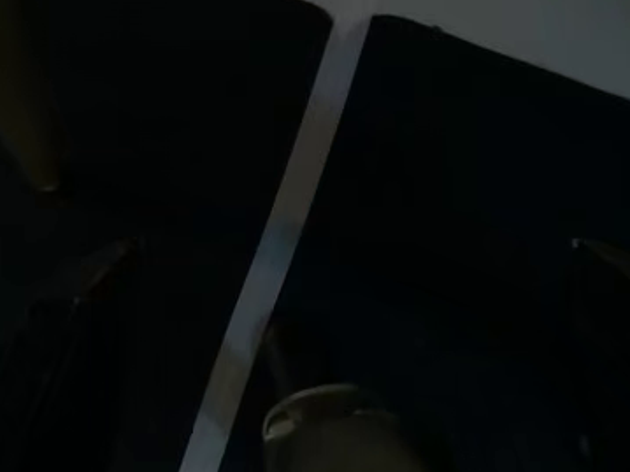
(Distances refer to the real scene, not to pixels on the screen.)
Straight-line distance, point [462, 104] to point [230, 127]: 7.3 inches.
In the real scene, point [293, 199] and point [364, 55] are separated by 5.0 inches, point to point.
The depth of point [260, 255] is 21.5 inches.
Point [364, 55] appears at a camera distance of 21.8 inches.
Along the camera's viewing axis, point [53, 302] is 3.3 inches out.
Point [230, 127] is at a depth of 21.4 inches.
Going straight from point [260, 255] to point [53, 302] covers 18.3 inches.
